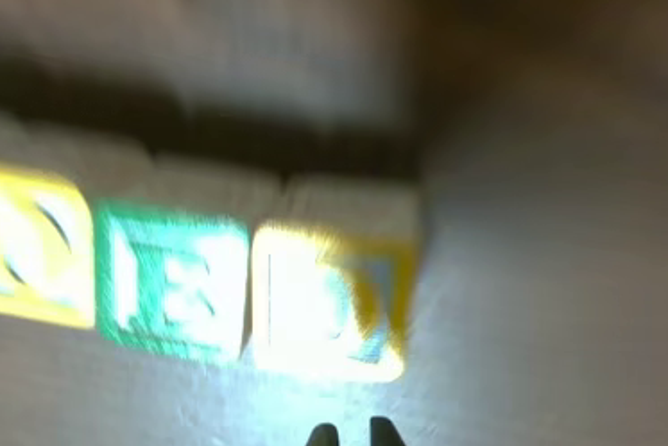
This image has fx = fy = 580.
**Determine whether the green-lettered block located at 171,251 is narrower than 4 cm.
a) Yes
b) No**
a

